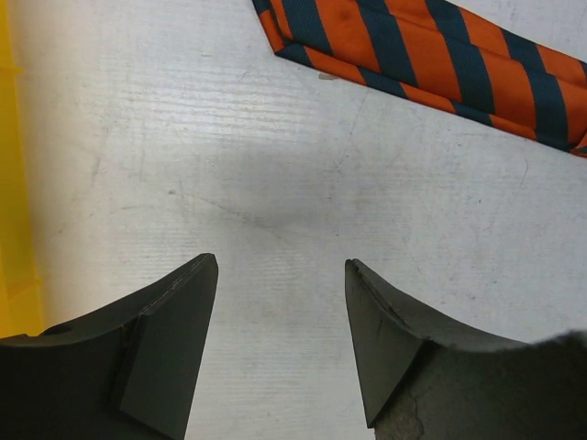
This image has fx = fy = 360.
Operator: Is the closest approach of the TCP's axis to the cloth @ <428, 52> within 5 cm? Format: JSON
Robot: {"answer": false}
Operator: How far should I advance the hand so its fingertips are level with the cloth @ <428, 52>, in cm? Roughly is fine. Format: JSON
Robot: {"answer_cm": 15}
